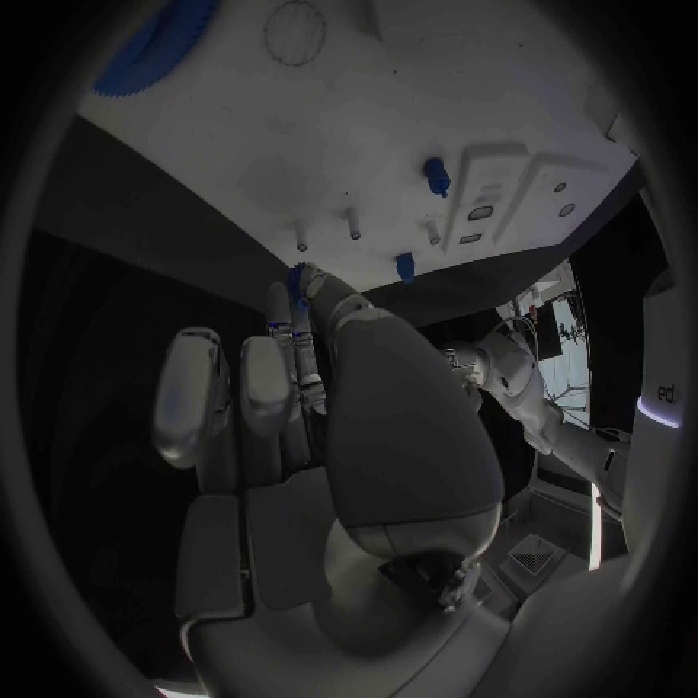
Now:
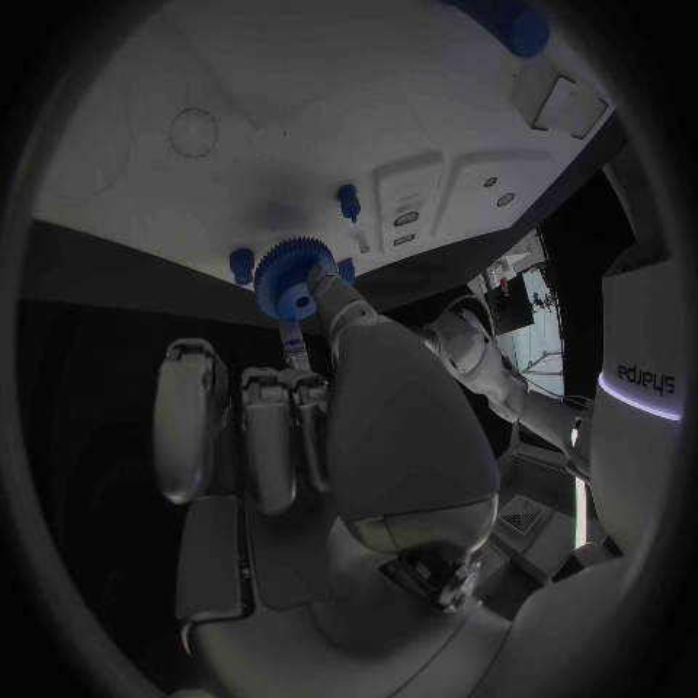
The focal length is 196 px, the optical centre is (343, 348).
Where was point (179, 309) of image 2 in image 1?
[215, 281]
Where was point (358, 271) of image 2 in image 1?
[418, 269]
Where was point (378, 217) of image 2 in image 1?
[454, 206]
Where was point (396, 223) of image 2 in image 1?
[470, 216]
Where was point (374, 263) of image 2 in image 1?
[434, 264]
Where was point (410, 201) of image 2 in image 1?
[491, 192]
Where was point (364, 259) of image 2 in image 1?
[425, 256]
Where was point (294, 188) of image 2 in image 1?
[383, 145]
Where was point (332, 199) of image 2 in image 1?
[416, 172]
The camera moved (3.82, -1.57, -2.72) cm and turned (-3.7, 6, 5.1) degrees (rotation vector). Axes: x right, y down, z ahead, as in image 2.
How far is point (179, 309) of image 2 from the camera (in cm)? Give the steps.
In image 1: (215, 281)
Lens distortion: too large to triangulate
Estimated depth ≈ 17.6 cm
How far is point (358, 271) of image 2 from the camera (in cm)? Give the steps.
In image 1: (418, 269)
Lens distortion: too large to triangulate
Estimated depth ≈ 27.5 cm
